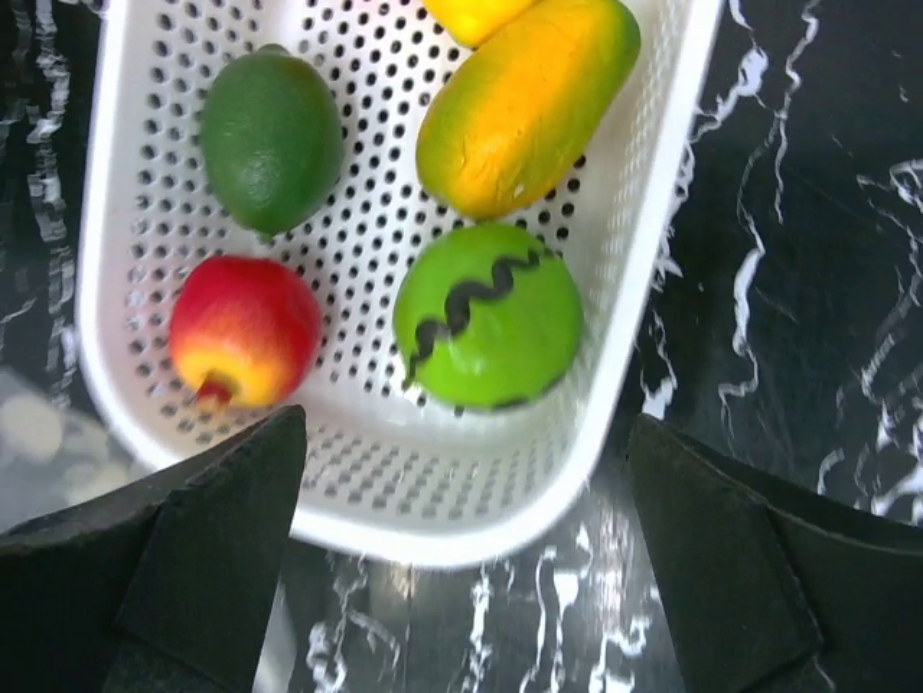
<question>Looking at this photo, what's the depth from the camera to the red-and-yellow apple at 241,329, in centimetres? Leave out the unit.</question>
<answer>25.2</answer>
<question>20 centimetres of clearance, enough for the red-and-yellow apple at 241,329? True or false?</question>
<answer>True</answer>
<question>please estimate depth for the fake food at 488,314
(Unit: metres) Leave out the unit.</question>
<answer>0.216</answer>
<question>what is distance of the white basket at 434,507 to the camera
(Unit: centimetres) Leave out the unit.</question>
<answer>24.6</answer>
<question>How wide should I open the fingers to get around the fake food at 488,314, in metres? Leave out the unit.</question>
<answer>0.078</answer>
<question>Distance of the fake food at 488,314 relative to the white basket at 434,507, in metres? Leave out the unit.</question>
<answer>0.090</answer>
